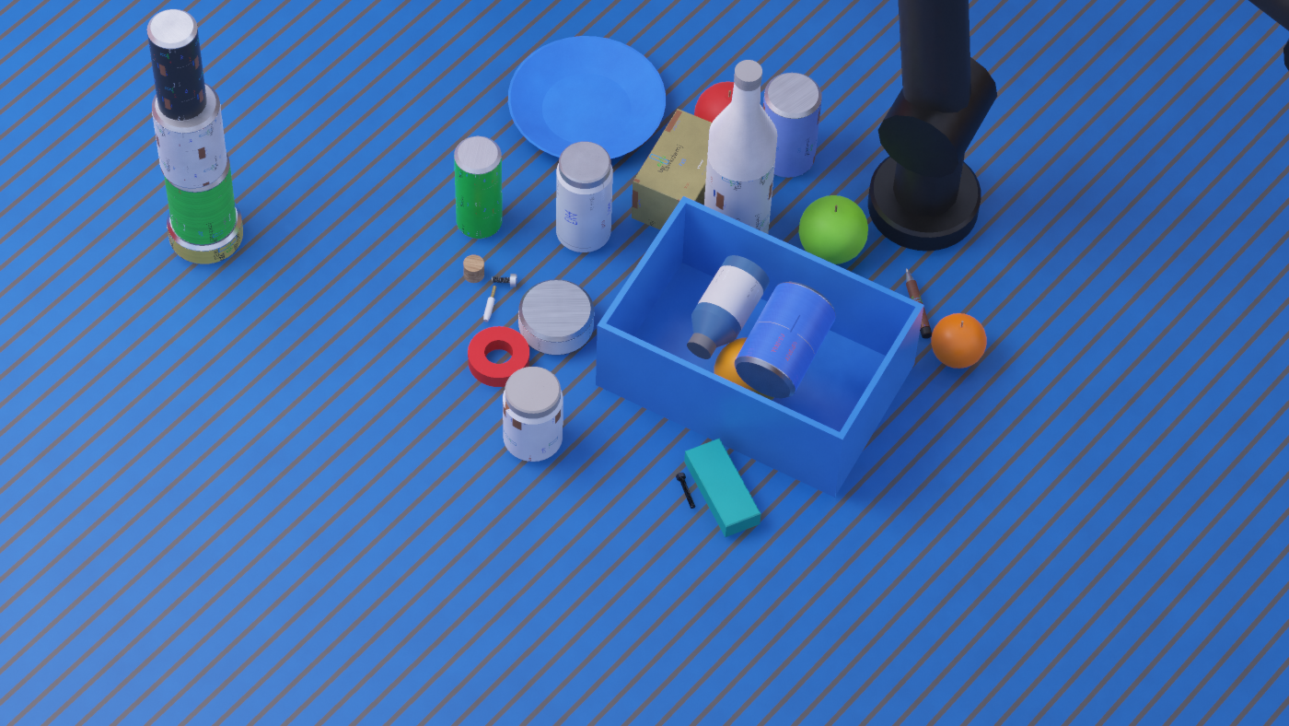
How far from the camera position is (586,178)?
3.919 m

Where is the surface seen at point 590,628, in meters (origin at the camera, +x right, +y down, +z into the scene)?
(-0.058, 0.285, 3.764)

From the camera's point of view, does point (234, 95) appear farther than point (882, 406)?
Yes

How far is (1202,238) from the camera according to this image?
4067 mm

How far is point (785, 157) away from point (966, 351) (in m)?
0.331

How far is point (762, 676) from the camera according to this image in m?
3.738

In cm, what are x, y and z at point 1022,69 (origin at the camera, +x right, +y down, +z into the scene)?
(45.1, -35.0, 419.6)

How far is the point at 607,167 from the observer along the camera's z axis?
3928 mm

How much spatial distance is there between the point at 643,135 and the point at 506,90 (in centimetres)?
18.1

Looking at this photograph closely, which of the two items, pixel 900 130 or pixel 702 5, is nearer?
pixel 900 130

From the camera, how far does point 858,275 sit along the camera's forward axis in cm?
387.9

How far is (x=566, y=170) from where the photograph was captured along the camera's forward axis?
154.49 inches

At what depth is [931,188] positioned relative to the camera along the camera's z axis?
3.986 metres

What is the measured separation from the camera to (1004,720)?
371.7cm

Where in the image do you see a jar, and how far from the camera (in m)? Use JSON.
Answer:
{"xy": [584, 197], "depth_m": 3.936}

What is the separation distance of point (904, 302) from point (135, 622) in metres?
0.905

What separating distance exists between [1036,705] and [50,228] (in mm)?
1252
